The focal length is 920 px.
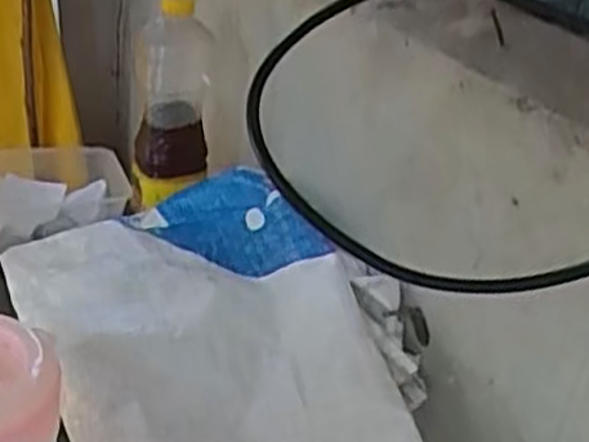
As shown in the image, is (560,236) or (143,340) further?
(143,340)

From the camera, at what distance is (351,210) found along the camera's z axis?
0.745 meters

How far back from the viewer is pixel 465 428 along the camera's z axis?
0.711m

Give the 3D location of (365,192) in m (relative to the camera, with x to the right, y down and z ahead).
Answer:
(0.055, -0.022, 0.738)

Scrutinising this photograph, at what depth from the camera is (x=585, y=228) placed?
22.21 inches

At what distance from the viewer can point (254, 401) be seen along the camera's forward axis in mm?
707

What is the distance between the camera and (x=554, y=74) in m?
0.581

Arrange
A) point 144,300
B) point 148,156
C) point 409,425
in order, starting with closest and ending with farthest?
point 409,425, point 144,300, point 148,156

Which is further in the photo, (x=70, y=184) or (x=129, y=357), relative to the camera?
(x=70, y=184)

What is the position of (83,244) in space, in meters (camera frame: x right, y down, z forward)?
(-0.195, 0.021, 0.835)

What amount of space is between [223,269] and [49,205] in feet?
0.721

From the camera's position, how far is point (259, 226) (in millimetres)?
820

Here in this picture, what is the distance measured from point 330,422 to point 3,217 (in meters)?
0.419

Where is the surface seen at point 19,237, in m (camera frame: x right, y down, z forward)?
(-0.268, 0.016, 0.876)

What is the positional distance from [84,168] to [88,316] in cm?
24.9

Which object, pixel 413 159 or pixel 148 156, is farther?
pixel 148 156

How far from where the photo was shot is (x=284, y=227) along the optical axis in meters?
0.804

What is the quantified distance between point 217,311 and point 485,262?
231mm

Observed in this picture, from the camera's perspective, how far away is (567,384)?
24.08 inches

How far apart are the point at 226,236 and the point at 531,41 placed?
1.082ft

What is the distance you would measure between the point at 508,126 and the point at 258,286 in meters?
0.264

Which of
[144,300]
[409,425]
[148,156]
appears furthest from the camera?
[148,156]

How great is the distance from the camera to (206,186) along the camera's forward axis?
0.860m
